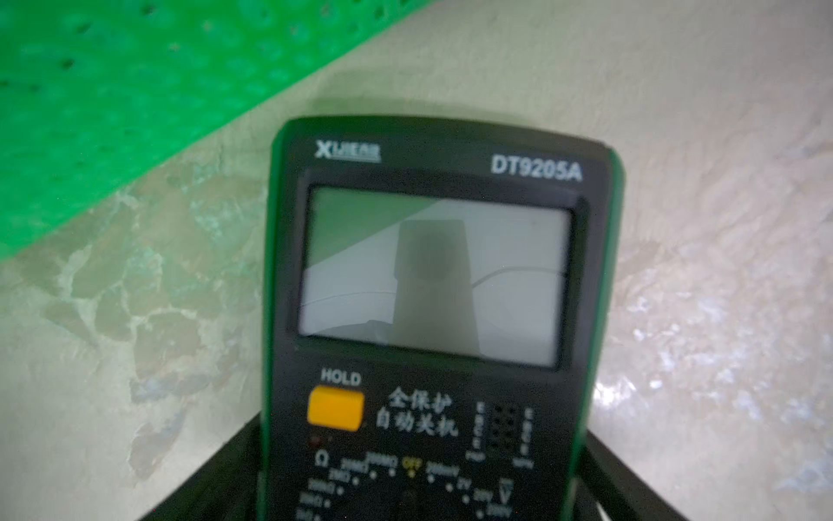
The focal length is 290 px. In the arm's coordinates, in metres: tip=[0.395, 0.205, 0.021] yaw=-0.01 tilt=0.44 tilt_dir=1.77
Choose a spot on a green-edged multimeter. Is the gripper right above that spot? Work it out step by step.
Green-edged multimeter: at (475, 420)
Where the gripper would land: (415, 410)
Gap right in the image ~ 0.017 m
Gap up in the image ~ 0.016 m, ignoring height (the point only appears below the landing spot because of the viewpoint)
Image right, in the arm's axes = (cos(yaw), sin(yaw)) = (cos(-0.01), sin(-0.01)) = (1.000, -0.010)
Image up, in the arm's axes = (-sin(yaw), cos(yaw)) = (0.010, 1.000)
Move = gap right * image right + gap up * image up = 0.017 * (1.000, -0.010) + 0.016 * (0.010, 1.000) = (0.017, 0.016) m
Goal = tip + move = (0.395, 0.205) + (0.017, 0.016) = (0.412, 0.221) m
Length of the move = sqrt(0.017**2 + 0.016**2) = 0.023 m
Lined up (within 0.02 m)? 0.023 >= 0.02, so no
